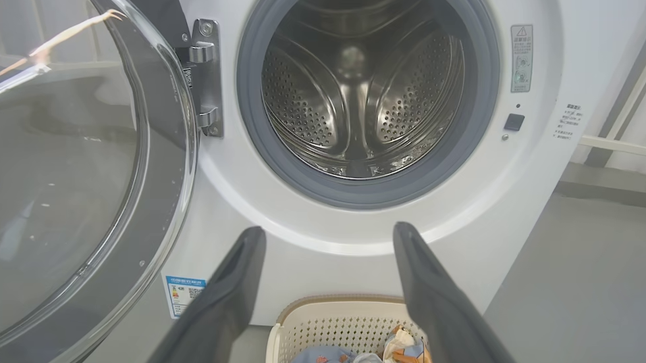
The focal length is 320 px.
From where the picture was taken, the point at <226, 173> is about 453 millimetres away.
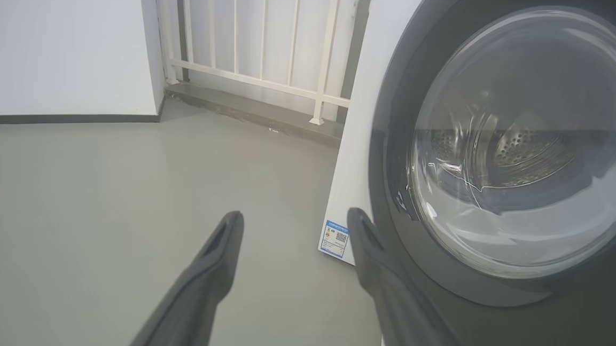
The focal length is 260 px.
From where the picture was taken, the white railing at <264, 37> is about 1311 millimetres away.
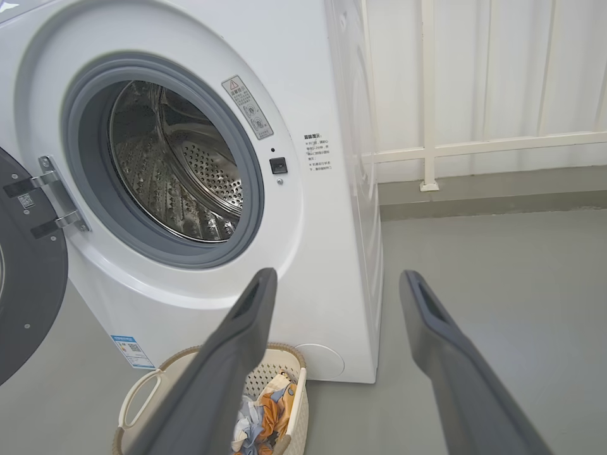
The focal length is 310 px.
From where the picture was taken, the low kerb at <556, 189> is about 989 millimetres away.
